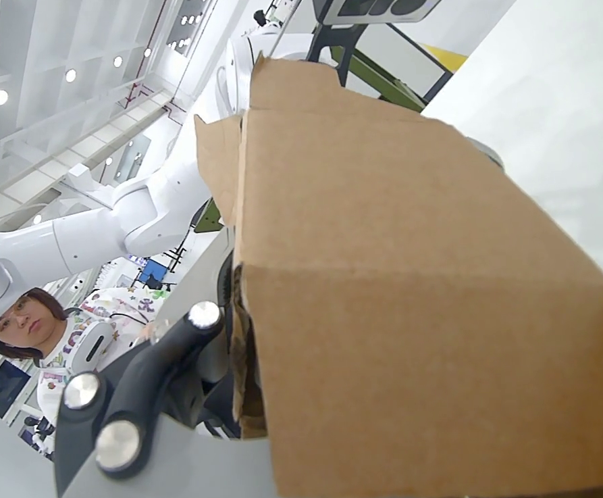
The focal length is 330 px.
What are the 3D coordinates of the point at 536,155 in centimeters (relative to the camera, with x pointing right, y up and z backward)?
(20.7, 8.3, -29.3)

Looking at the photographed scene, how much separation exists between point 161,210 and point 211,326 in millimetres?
419

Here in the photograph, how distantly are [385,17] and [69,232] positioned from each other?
1.583ft

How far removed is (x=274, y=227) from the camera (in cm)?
6.8

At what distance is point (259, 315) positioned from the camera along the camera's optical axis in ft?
0.18

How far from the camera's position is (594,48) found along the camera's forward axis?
277 millimetres

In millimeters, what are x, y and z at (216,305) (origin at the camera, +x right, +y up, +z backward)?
(-22, -14, -82)

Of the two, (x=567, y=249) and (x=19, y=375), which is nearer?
(x=567, y=249)

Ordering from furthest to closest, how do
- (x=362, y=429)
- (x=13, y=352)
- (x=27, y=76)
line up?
(x=27, y=76)
(x=13, y=352)
(x=362, y=429)

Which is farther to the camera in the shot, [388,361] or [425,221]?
[425,221]

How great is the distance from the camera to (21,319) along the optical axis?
759 millimetres

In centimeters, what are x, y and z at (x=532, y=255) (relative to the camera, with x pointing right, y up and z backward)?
(4.9, -0.1, -7.2)

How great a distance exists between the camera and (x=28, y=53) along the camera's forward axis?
3478mm

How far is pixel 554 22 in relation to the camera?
1.068 ft

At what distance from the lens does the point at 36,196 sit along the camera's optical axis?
4.25m

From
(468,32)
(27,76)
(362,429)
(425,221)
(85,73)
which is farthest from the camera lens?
(85,73)

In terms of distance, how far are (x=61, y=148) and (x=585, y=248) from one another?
21.801ft

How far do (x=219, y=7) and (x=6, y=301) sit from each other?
19.534 feet

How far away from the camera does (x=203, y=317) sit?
0.08 metres

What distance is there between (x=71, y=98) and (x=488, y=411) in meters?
6.55

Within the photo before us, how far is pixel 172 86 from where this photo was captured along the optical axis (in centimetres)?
573.1

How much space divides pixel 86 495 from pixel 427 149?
0.12m

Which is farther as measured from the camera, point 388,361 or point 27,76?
point 27,76
